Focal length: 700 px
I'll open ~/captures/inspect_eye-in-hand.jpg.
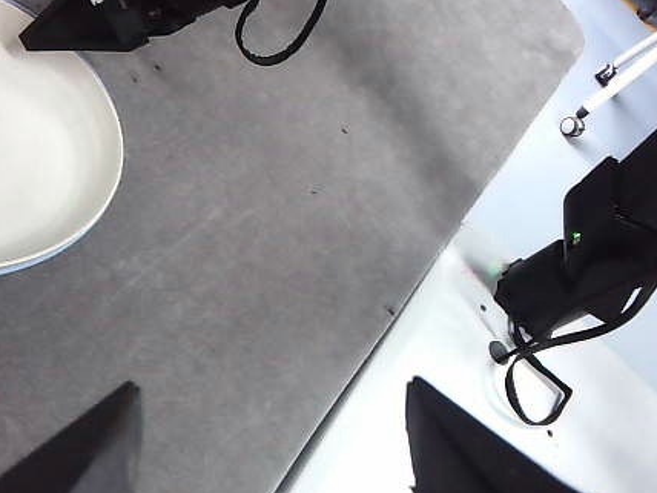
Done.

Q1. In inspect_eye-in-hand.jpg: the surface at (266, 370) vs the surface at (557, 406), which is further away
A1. The surface at (557, 406).

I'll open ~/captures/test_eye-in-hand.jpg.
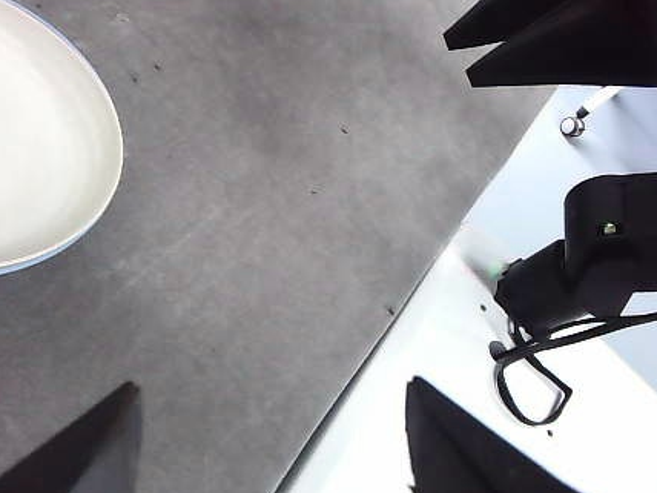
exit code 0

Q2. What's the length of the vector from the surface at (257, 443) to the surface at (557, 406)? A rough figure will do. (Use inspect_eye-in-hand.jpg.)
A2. 11 in.

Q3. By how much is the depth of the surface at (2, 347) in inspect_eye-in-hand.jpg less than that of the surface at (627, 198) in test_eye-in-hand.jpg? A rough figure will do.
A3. 5 in.

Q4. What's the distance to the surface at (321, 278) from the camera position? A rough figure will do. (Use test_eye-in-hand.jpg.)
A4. 20 in.

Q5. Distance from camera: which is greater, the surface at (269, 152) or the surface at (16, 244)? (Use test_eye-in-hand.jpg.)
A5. The surface at (269, 152).

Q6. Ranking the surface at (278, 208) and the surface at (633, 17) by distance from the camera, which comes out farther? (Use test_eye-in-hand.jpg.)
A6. The surface at (278, 208).

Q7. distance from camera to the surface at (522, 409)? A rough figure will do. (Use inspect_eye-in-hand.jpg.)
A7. 22 in.

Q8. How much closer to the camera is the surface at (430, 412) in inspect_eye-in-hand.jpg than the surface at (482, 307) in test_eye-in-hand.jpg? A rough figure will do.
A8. 19 in.

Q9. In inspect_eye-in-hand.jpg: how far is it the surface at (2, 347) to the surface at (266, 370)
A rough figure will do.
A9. 6 in.

